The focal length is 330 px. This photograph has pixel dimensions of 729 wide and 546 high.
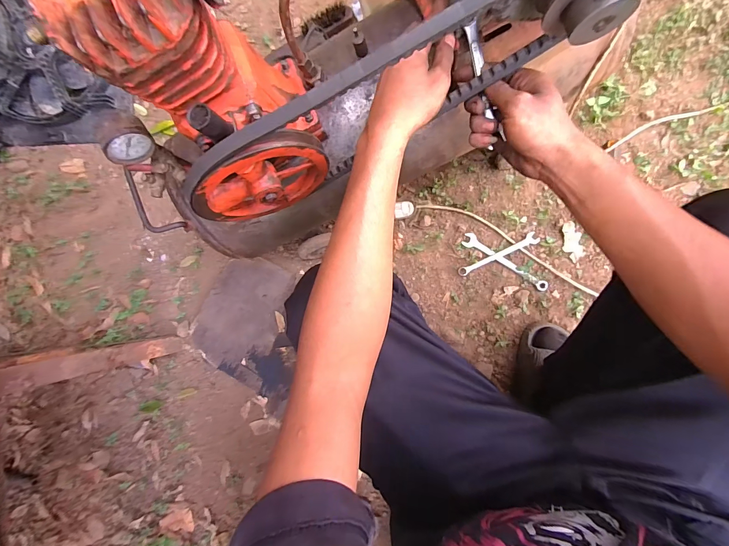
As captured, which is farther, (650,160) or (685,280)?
(650,160)

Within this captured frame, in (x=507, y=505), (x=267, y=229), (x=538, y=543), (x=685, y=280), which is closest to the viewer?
(x=538, y=543)

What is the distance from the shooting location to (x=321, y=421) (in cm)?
26.2

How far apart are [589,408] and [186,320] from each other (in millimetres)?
786

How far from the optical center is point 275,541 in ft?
0.667

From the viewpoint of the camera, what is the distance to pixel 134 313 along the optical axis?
2.584 ft

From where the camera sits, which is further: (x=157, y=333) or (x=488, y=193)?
(x=157, y=333)

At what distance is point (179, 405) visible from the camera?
0.768m

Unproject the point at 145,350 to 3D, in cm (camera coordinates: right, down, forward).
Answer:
(-44.8, 15.9, 67.9)

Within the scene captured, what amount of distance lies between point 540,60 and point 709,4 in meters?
0.477

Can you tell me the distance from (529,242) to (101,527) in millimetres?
1158

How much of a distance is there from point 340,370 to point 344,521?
105mm

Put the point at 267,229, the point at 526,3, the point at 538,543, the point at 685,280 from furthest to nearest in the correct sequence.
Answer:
the point at 267,229, the point at 526,3, the point at 685,280, the point at 538,543

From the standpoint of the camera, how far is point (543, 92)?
1.004 feet

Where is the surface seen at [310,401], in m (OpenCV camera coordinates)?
(-0.044, 0.105, 0.272)

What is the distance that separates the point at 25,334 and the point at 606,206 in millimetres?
1185

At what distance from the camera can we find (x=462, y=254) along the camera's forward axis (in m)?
0.683

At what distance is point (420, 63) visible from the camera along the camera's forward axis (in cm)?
31.2

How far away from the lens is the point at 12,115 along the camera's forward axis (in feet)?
2.527

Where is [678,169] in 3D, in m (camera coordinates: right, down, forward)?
(0.569, -0.187, 0.600)

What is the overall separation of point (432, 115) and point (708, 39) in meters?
0.662

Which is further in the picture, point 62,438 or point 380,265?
point 62,438

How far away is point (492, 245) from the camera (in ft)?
2.206
